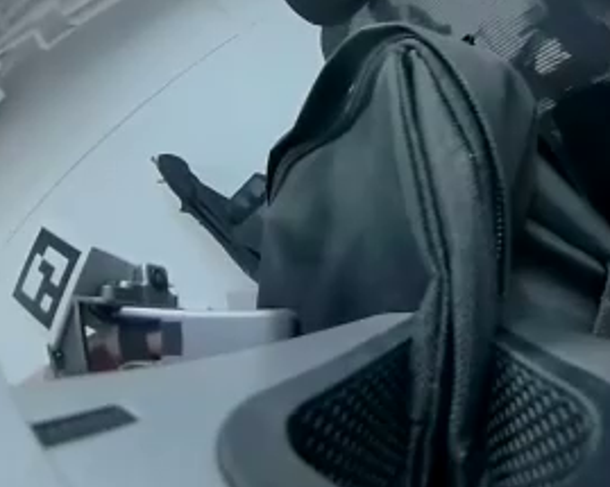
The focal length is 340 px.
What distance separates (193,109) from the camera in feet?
8.874

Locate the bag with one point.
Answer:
[413, 191]

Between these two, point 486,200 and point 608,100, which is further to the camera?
point 608,100

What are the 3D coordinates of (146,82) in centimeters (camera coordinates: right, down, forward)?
(-132.0, -115.2, 265.4)

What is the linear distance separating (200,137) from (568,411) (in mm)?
2905

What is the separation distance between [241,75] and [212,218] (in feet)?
3.957

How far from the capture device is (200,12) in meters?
2.700

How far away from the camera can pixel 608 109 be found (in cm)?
20.6

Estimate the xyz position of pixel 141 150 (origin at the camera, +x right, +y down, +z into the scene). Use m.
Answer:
(-1.245, -0.622, 2.651)

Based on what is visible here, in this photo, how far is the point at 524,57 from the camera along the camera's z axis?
0.250 m

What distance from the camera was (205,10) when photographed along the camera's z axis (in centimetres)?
270.5

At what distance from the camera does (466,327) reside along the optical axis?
0.272ft

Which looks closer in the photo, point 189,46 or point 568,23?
point 568,23

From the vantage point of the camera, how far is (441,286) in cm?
8.8

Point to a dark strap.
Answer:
(456, 352)

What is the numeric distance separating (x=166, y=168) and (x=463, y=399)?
8.527ft

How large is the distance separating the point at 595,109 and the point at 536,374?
29.8 cm

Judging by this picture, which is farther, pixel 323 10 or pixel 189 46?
pixel 189 46

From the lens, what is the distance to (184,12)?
268.4 cm
